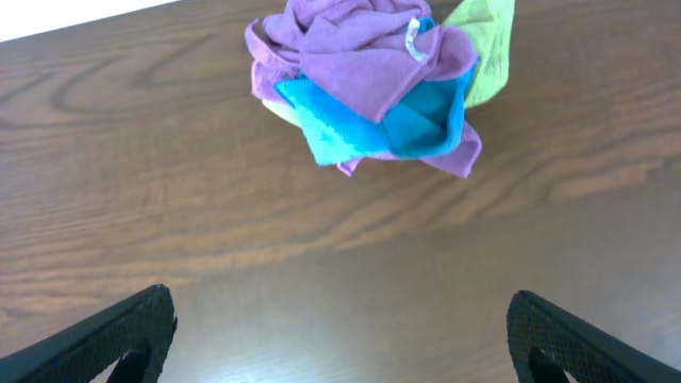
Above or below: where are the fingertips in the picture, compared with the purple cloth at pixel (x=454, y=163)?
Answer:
below
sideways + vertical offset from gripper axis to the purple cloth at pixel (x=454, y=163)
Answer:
right by 10.7 cm and down by 3.8 cm
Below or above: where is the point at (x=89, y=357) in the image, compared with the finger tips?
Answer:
below
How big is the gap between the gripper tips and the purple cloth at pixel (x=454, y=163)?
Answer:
25.5 cm
